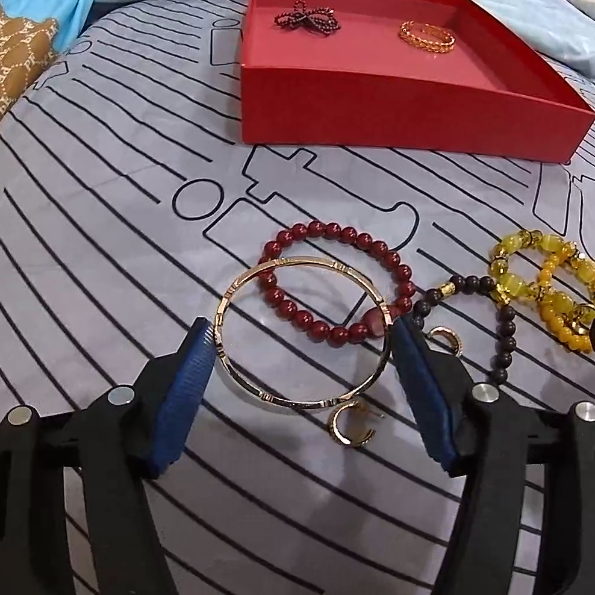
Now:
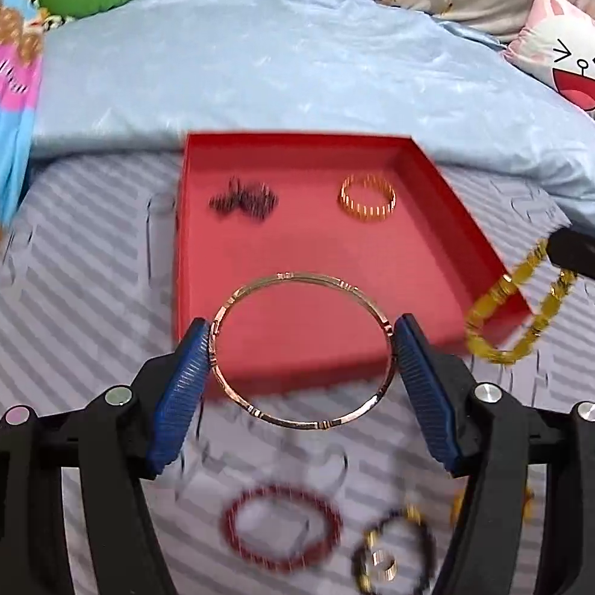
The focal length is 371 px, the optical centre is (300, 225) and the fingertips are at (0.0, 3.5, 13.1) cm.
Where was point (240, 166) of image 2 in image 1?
out of view
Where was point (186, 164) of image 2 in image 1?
out of view
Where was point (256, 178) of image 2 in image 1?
[321, 6]
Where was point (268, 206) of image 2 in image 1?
[332, 26]
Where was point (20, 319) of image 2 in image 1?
[65, 96]
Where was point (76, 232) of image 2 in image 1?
[138, 40]
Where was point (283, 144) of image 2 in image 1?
out of view
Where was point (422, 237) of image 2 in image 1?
[480, 72]
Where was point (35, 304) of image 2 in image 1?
[86, 84]
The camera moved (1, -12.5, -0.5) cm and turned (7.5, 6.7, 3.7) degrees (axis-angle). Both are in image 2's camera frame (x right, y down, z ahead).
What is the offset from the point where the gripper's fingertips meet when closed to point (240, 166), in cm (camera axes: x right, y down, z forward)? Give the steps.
Same point in image 1: out of view, so can't triangulate
Depth ≈ 37.0 cm
Right of the camera ≈ -6.1 cm
Down from the camera ≈ -6.0 cm
From the fingertips = (right, down, depth) - fingertips = (-6.1, -6.0, 37.0) - (0.0, 3.5, 13.1) = (-6.1, -9.5, 23.9) cm
Between the fingers? no
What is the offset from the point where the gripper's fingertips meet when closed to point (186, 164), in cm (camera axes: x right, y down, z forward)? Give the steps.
Same point in image 1: out of view, so can't triangulate
Depth ≈ 31.6 cm
Right of the camera ≈ -10.1 cm
Down from the camera ≈ -5.4 cm
From the fingertips = (right, down, depth) - fingertips = (-10.1, -5.4, 31.6) - (0.0, 3.5, 13.1) = (-10.1, -8.9, 18.5) cm
Between the fingers? no
